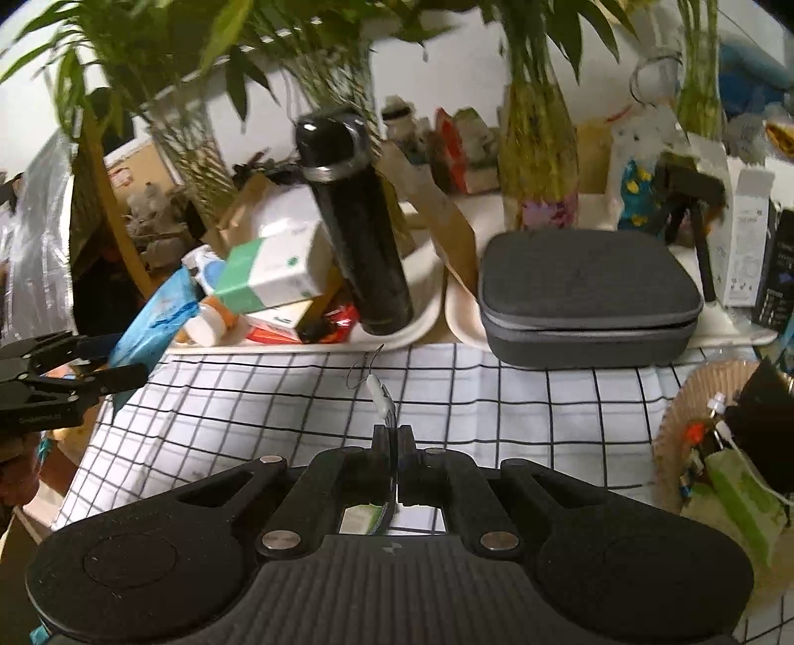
How far is the black flask from where the picture was taken? (in cm) Just the number.
25.7

Width of the black flask greater than 10 cm?
No.

Could you estimate how far the grey zip case is from the camera? (in cm) Just the number.
28.4

